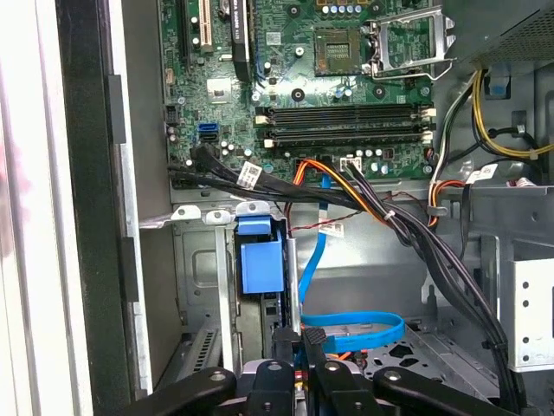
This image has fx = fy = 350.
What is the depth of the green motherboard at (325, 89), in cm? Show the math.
Physical size ≈ 24.3 cm
Opposite edges: (164, 89), (431, 89)
Size in the image = 431 - 164 = 267 px
Distance = focal length × physical size / size in the image = 350 × 24.3 / 267 = 31.9 cm
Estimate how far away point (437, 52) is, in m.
0.29
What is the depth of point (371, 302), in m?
0.34
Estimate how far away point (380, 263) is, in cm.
34.3
